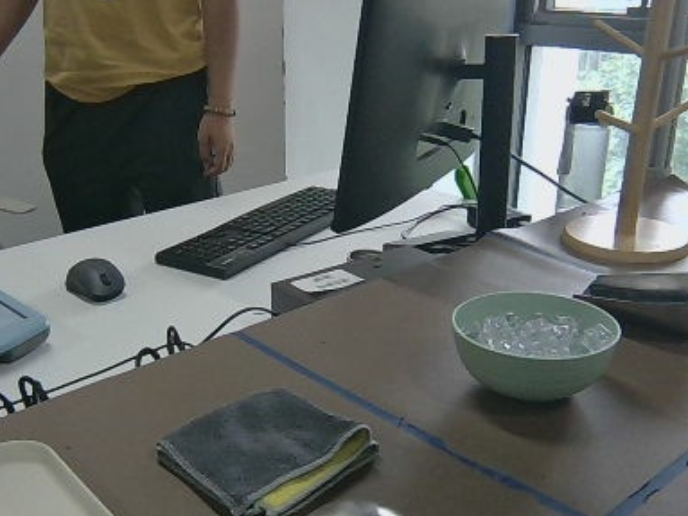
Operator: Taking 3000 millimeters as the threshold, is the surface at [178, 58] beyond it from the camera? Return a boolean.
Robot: false
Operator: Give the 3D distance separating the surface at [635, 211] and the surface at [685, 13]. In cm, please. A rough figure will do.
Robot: It's about 29 centimeters.
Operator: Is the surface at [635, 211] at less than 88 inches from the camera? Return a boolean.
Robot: true
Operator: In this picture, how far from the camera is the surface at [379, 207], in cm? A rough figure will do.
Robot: The depth is 104 centimeters.
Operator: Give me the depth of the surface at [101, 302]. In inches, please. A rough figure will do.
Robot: Close to 44 inches.
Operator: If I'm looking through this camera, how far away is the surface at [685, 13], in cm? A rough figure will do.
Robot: 113 centimeters.
